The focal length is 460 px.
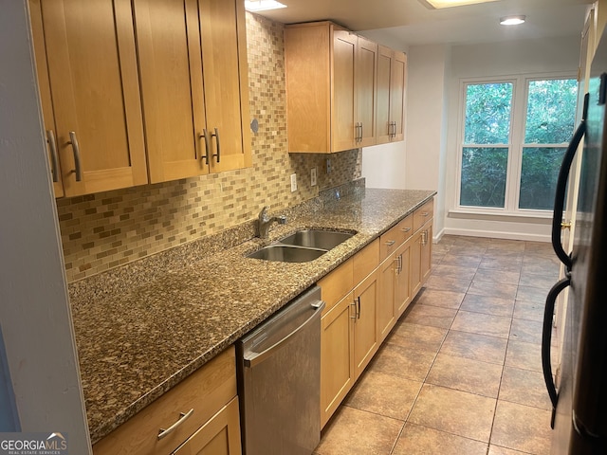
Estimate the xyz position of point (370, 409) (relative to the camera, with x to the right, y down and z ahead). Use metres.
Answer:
(0.36, 0.99, 2.52)

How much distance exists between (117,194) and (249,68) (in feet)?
3.84

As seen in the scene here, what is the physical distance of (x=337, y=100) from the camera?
2850 millimetres

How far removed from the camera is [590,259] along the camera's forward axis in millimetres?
706

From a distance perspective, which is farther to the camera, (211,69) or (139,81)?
(211,69)

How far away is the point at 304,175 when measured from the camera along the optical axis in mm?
3240

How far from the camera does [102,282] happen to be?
1717 mm

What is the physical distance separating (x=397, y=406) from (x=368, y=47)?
2.34m

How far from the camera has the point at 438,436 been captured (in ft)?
7.54

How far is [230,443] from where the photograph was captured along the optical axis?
4.83ft

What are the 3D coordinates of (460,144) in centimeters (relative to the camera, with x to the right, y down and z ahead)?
(203, -107, 598)

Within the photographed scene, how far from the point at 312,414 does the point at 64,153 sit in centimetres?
147

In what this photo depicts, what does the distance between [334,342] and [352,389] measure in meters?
0.62

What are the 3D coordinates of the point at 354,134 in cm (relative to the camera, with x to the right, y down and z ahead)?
(34, -63, 314)

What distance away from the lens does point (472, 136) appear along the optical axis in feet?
19.4

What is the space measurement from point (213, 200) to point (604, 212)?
6.20ft

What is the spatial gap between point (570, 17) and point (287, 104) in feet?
9.51

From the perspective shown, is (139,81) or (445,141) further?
(445,141)

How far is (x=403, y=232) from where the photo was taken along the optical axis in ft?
10.6

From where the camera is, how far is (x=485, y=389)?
2701 millimetres

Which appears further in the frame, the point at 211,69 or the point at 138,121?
the point at 211,69

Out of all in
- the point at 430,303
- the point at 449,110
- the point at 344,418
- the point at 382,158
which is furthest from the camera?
the point at 449,110

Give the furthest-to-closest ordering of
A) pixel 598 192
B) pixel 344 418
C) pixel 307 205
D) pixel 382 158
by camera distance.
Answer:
pixel 382 158
pixel 307 205
pixel 344 418
pixel 598 192
